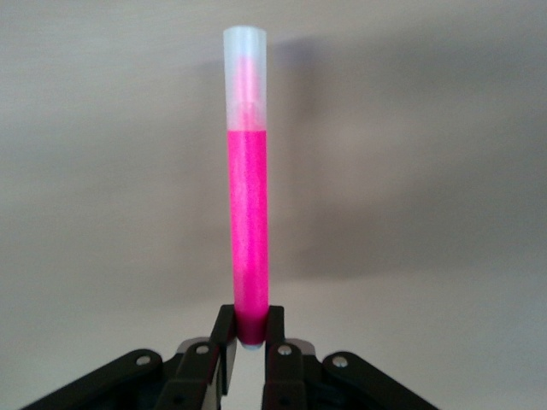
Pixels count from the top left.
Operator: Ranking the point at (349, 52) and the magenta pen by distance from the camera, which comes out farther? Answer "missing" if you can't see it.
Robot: The point at (349, 52).
